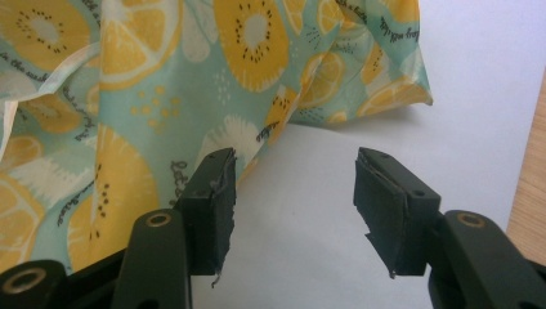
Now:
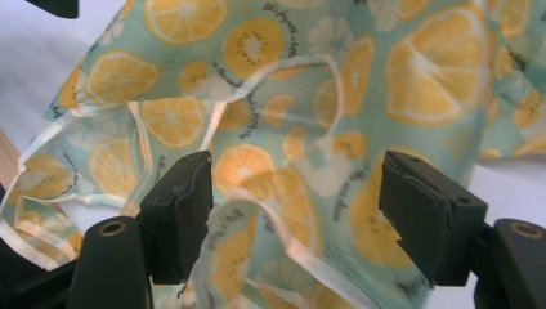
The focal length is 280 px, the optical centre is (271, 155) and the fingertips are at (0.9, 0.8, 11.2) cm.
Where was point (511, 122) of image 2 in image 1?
[359, 80]
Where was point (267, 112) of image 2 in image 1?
[91, 106]
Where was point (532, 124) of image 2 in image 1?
[375, 78]
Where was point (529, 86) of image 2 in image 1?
[369, 39]
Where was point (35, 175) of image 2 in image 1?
out of view
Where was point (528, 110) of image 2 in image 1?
[373, 64]
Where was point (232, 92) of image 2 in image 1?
[36, 87]
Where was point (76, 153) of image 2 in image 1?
out of view
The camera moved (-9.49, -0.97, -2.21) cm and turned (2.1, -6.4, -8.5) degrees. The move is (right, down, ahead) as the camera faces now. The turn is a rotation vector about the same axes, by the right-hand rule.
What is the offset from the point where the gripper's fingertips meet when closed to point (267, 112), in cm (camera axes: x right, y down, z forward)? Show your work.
Match in image 1: (91, 106)
Lens distortion: small
With the camera's turn undone = (91, 106) rotated by (-2.1, 6.4, 8.5) degrees = (141, 97)
Parallax in x = 141 - 267 = -126 px
Pixels from centre = 141 - 271 = -130 px
Depth = (focal length * move right - pixels from centre * move ahead) / parallax = (280 * (-9.49) - (-130) * (-2.21)) / (-126) = (-2657.2 - 287.3) / (-126) = -2944.5 / (-126) = 23.4 cm
Right of the camera = (x - centre x) * depth / focal length = (267 - 271) * 23.4 / 280 = -0.3 cm
Down from the camera = (y - centre y) * depth / focal length = (112 - 155) * 23.4 / 280 = -3.6 cm
From the fingertips = (right, down, depth) - fingertips = (-0.3, -3.6, 23.4) - (0.9, 0.8, 11.2) = (-1.2, -4.4, 12.2) cm
Would closing now pinch that exact spot? no
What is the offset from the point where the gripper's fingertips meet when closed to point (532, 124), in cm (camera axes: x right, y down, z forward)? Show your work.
Match in image 1: (375, 78)
Lens distortion: small
With the camera's turn undone = (375, 78) rotated by (-2.1, 6.4, 8.5) degrees = (421, 104)
Parallax in x = 421 - 532 = -111 px
Pixels from centre = 421 - 271 = 150 px
Depth = (focal length * move right - pixels from centre * move ahead) / parallax = (280 * (-9.49) - 150 * (-2.21)) / (-111) = (-2657.2 - (-331.5)) / (-111) = -2325.7 / (-111) = 21.0 cm
Right of the camera = (x - centre x) * depth / focal length = (532 - 271) * 21.0 / 280 = 19.6 cm
Down from the camera = (y - centre y) * depth / focal length = (124 - 155) * 21.0 / 280 = -2.3 cm
From the fingertips = (right, down, depth) - fingertips = (19.6, -2.3, 21.0) - (0.9, 0.8, 11.2) = (18.7, -3.1, 9.8) cm
Would closing now pinch that exact spot? no
